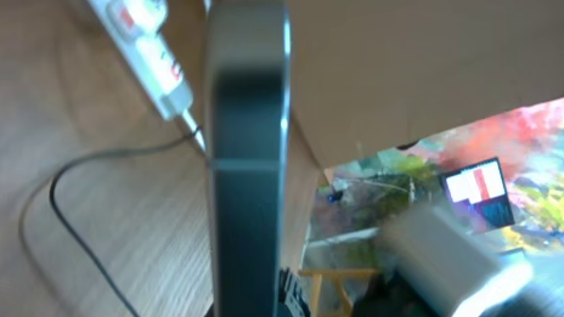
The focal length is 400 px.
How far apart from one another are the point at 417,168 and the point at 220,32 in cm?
257.8

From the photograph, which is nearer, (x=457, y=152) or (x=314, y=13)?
(x=314, y=13)

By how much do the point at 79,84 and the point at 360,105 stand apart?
0.617m

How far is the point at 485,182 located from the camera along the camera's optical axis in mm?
2346

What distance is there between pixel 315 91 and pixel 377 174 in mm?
1774

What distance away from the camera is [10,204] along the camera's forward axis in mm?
291

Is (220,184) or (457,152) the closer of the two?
(220,184)

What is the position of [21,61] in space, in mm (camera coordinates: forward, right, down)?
(338, -233, -87)

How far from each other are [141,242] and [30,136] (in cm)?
14.9

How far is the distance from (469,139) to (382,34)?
1.774m

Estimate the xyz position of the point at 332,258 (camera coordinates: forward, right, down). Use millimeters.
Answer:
(2279, 287, 579)

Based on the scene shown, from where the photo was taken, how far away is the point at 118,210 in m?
0.386

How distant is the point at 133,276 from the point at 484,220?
2490 millimetres

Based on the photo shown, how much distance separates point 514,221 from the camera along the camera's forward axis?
7.990 ft

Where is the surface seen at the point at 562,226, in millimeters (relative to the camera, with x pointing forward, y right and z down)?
(2377, 1621, 400)

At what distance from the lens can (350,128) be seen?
916 mm

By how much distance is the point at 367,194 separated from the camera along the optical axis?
2540 millimetres

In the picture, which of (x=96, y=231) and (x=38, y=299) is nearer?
(x=38, y=299)

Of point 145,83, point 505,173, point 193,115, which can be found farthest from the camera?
point 505,173

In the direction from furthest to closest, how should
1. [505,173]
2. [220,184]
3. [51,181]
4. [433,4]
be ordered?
[505,173] → [433,4] → [51,181] → [220,184]

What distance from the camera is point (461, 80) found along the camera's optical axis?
809 millimetres

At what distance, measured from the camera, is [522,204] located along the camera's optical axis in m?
2.393

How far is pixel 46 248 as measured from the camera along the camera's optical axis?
1.007 ft
